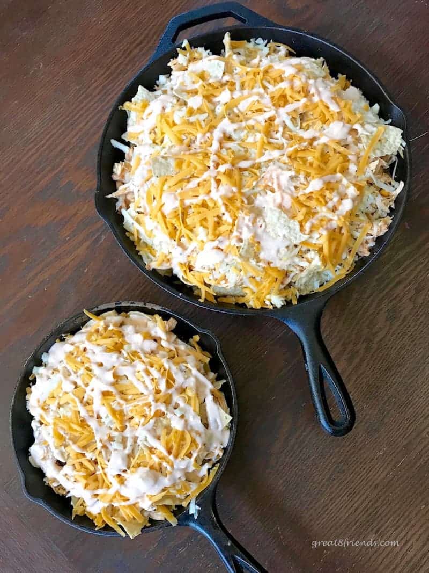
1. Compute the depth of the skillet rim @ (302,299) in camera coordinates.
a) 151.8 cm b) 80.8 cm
b
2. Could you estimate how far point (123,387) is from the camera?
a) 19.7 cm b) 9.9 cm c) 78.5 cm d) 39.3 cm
c
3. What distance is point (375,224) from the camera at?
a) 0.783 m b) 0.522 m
a
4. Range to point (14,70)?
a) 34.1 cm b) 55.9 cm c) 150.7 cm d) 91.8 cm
d
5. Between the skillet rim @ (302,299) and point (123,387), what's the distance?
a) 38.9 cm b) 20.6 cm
b
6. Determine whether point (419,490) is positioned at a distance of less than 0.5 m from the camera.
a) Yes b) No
b
